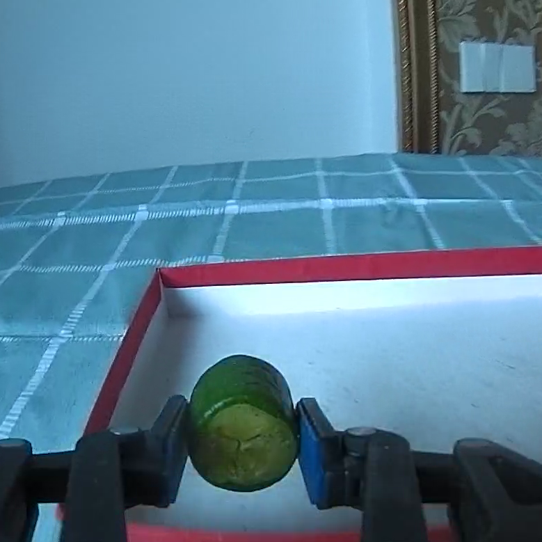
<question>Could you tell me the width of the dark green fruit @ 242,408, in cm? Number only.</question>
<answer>2.5</answer>
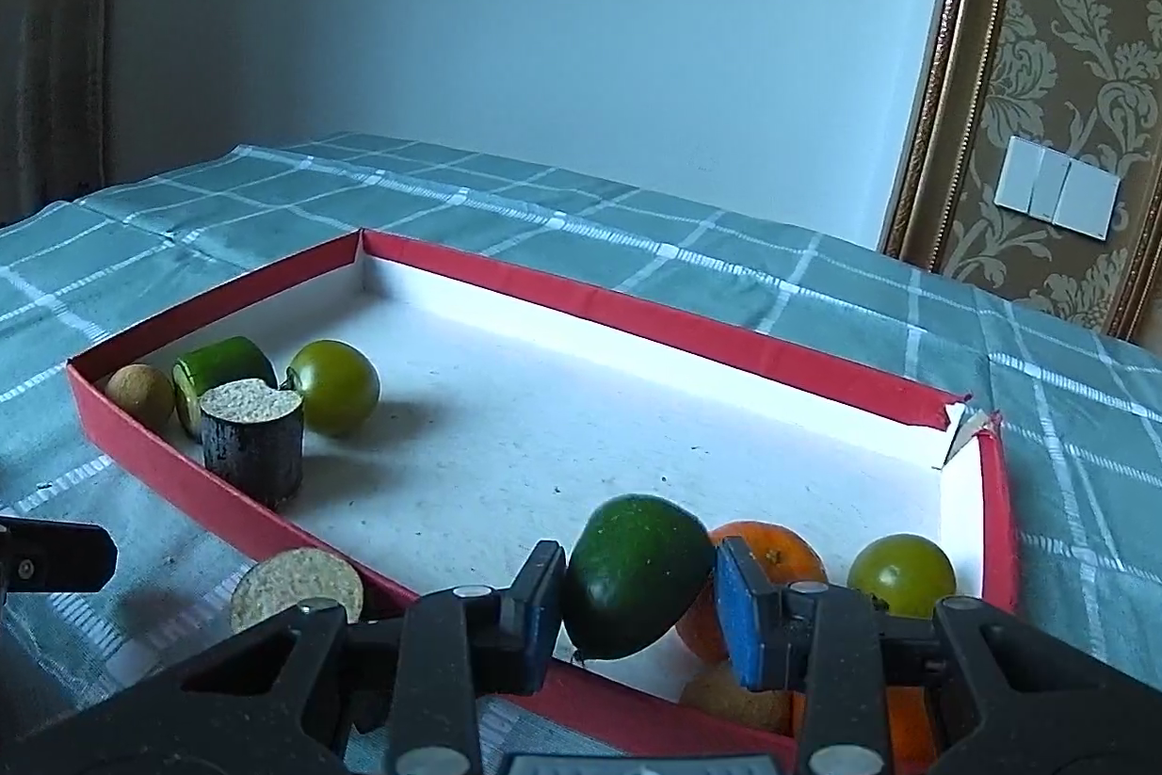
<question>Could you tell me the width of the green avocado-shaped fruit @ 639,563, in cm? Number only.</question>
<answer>2.4</answer>
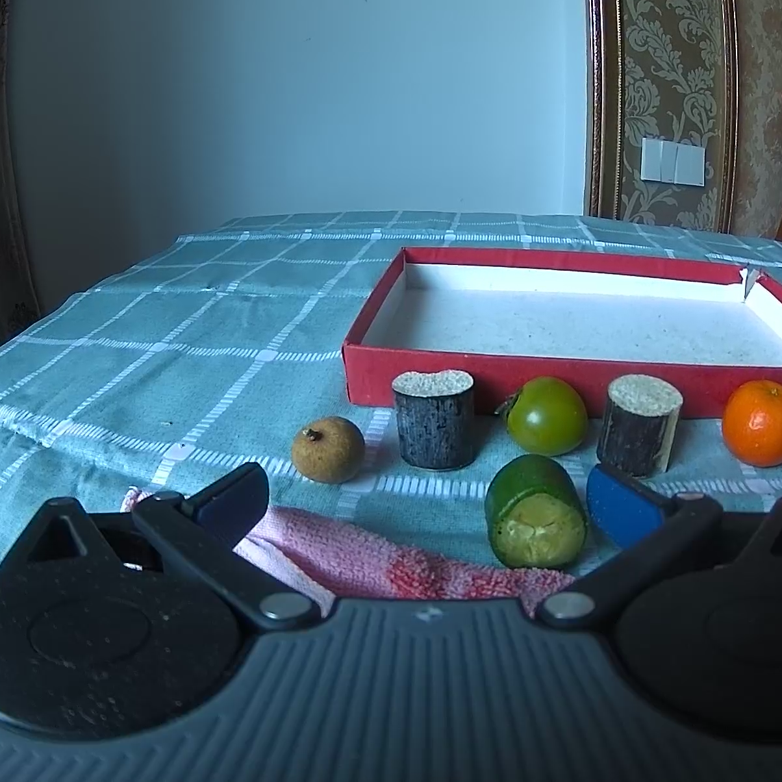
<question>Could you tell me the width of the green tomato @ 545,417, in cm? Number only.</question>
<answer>3.4</answer>
